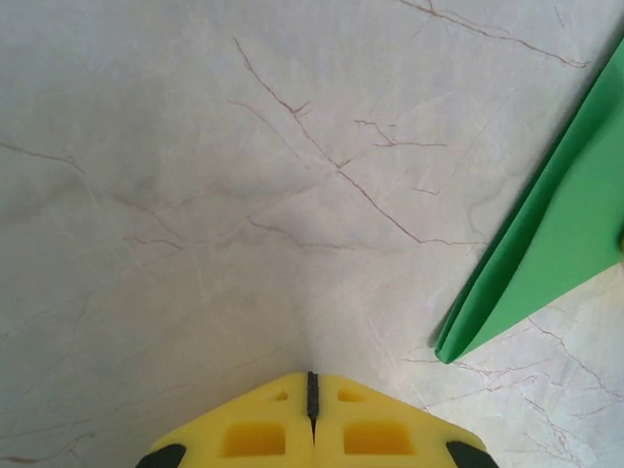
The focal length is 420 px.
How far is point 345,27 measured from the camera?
3.15 inches

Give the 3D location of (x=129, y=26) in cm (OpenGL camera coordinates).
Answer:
(-2.8, 3.1, -6.2)

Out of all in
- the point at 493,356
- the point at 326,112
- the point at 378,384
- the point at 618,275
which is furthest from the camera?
the point at 618,275

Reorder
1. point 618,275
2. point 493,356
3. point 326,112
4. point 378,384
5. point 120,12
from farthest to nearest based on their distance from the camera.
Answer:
point 618,275, point 493,356, point 378,384, point 326,112, point 120,12

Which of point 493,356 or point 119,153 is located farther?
point 493,356

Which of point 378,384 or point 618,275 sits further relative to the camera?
point 618,275

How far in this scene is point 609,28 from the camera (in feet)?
0.397

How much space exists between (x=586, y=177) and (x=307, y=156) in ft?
0.326

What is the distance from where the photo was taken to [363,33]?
0.269ft

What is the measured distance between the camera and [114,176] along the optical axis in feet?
0.216

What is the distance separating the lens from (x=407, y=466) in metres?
0.057

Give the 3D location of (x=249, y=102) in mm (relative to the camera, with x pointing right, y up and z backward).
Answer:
(-11, 23, -74)

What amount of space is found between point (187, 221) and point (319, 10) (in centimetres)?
4.6

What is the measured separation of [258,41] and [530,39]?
7.5cm

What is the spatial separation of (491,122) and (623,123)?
0.203ft

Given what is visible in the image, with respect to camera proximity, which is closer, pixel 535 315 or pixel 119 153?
pixel 119 153

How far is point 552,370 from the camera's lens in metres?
0.148

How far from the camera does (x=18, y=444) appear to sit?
0.219ft

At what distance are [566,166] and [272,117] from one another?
0.314 ft

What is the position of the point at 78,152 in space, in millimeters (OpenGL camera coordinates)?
(-36, 12, -63)

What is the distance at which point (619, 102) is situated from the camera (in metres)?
0.130

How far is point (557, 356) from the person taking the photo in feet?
0.484

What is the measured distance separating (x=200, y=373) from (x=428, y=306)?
0.060 m
